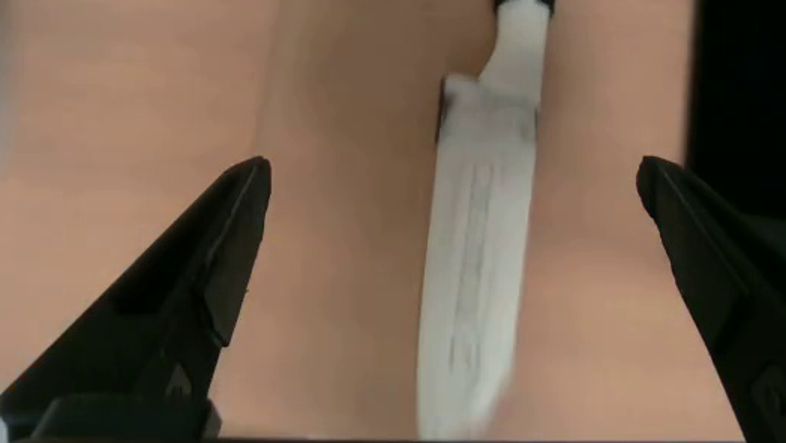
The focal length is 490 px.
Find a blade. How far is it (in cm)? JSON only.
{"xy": [476, 257], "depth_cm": 20.6}
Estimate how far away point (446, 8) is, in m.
0.234
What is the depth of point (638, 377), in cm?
20.8
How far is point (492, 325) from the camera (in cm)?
20.4
